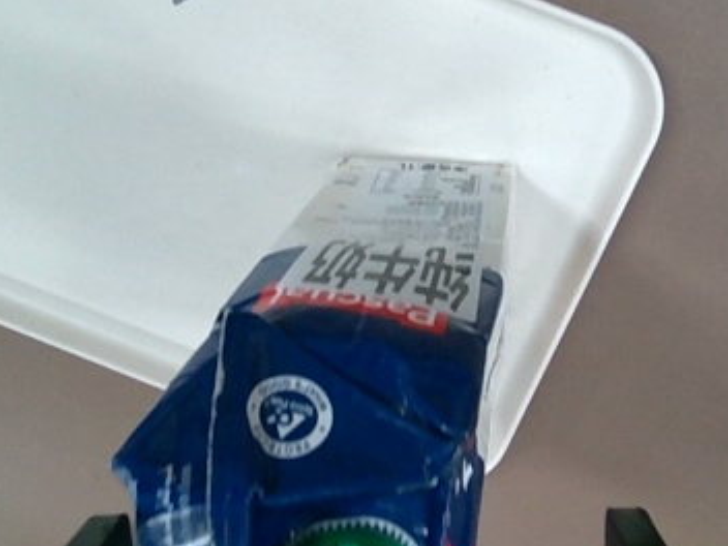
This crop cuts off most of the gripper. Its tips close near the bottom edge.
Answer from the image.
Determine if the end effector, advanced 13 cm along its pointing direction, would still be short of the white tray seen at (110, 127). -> Yep.
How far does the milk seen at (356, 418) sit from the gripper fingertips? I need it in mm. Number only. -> 23
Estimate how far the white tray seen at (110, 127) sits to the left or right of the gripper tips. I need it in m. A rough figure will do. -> left by 0.12
